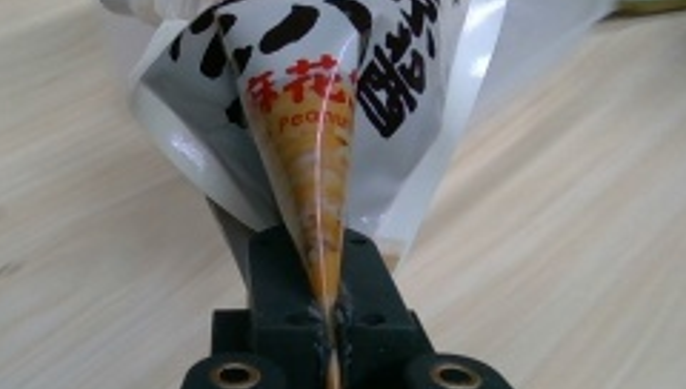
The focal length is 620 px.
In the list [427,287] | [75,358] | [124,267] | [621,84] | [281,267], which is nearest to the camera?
[281,267]

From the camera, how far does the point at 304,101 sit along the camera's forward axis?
0.336 ft

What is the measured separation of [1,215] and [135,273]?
0.061m

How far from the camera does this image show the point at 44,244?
23.0 cm

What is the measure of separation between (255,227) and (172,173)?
14.5 centimetres

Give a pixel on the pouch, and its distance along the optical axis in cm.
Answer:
(332, 52), 10.8 cm

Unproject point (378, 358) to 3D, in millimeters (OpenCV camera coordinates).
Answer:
(4, 21, 81)

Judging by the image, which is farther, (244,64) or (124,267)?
(124,267)

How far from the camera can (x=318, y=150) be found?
0.099 m

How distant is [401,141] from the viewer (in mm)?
133

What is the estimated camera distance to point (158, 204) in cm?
25.4

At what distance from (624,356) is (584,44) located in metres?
0.206

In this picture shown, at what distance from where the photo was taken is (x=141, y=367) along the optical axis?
0.690 ft

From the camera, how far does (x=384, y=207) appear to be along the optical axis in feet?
0.444

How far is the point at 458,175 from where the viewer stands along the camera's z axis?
306 millimetres

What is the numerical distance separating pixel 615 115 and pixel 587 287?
121 millimetres

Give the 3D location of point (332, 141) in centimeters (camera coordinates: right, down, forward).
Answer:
(-0.2, -0.8, 10.1)

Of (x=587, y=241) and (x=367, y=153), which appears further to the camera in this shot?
(x=587, y=241)
